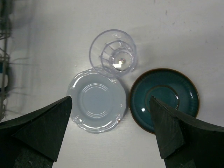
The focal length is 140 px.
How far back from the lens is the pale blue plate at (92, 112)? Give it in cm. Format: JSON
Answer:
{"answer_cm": 33.7}
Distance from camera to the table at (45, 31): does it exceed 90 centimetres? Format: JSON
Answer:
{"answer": false}
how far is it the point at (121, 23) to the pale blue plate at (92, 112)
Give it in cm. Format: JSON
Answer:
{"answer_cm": 22.3}
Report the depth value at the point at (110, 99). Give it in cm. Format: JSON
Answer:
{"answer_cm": 32.1}
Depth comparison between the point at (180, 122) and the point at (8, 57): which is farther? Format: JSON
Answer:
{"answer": "point at (8, 57)"}
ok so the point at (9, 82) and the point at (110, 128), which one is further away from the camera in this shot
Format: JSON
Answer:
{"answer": "point at (9, 82)"}
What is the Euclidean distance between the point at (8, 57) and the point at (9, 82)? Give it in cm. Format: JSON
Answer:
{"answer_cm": 7.3}
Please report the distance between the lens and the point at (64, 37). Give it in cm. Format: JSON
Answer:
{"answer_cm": 35.7}
